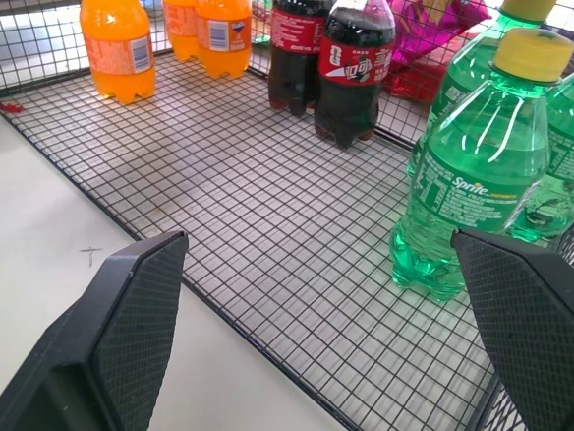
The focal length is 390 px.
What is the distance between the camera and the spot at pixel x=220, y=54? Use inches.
17.2 inches

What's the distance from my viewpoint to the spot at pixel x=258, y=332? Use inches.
9.0 inches

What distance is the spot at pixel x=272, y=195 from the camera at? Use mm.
324 millimetres

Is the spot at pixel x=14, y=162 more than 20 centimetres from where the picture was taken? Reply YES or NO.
YES

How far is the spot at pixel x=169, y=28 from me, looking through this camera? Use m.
0.452 metres

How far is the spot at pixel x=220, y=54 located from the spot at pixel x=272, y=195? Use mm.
209 millimetres

